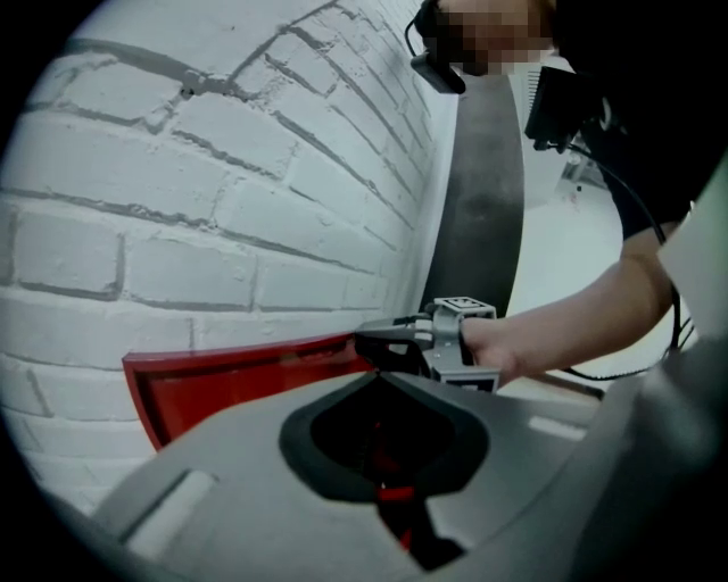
Query: What is the depth value of the spot at (364, 313)? Reply in plain English.
Result: The distance between the lens and the spot at (364, 313) is 30.9 cm.
Query: Estimate the camera's range to the white brick wall at (226, 206). Reply in plain English.
Result: The range from the camera to the white brick wall at (226, 206) is 11.2 cm.
Query: From the camera, how far is the spot at (387, 183)? Reply in plain English.
Result: The depth of the spot at (387, 183) is 26.8 cm.
